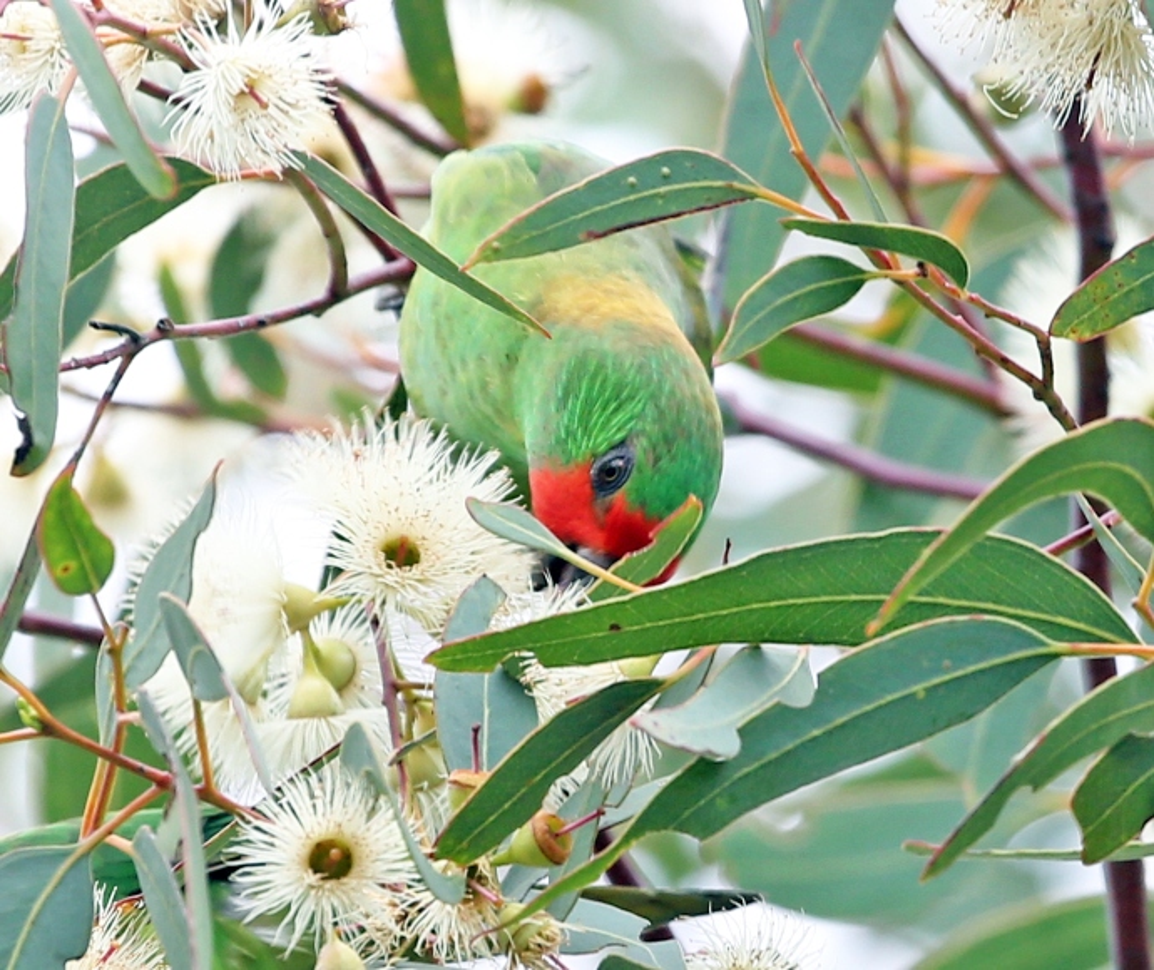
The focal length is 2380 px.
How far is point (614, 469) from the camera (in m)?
0.378
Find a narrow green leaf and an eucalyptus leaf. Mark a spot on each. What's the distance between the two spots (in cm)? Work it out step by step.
Narrow green leaf: at (811, 601), depth ~ 27.4 cm
Eucalyptus leaf: at (619, 203), depth ~ 29.5 cm
Offset across the image ~ 5.3 cm
Depth offset = 29.5 - 27.4 = 2.1 cm
Distance = sqrt(offset across the image**2 + depth offset**2) = sqrt(5.3**2 + 2.1**2) = 5.7 cm
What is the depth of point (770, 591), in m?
0.272
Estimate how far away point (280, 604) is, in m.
0.306
